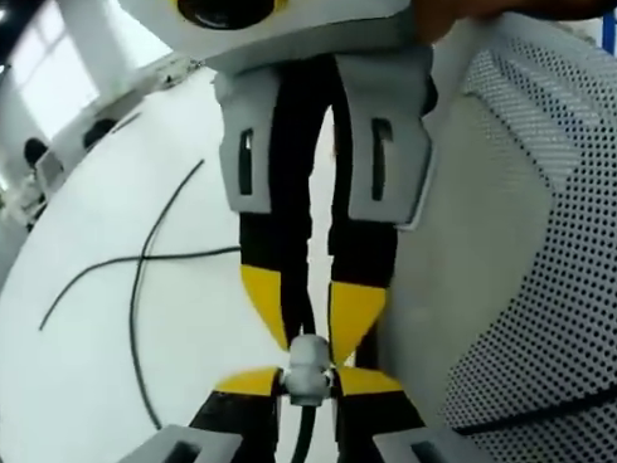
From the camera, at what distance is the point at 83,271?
351 millimetres

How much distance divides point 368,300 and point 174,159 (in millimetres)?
547

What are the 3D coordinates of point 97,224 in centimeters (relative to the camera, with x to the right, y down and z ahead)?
(-44.3, -2.3, 43.3)

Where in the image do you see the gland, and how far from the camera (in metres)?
(304, 370), 0.104 metres

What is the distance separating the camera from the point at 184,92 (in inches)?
37.33

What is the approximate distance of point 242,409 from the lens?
0.068 m

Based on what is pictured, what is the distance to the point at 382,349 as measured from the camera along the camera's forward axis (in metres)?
0.198

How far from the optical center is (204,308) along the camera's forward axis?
25.7cm

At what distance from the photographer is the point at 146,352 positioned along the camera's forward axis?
0.765 feet

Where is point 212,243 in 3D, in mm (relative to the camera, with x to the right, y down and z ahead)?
(-120, 14, 316)

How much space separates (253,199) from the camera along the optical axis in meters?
0.101

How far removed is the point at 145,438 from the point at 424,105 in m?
0.331

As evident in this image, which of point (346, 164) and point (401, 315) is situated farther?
point (401, 315)

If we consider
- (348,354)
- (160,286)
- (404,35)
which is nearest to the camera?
(404,35)

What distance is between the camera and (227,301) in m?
0.258

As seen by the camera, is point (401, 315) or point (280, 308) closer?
point (280, 308)

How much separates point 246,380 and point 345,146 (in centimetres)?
9.3

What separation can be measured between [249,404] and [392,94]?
0.108 meters
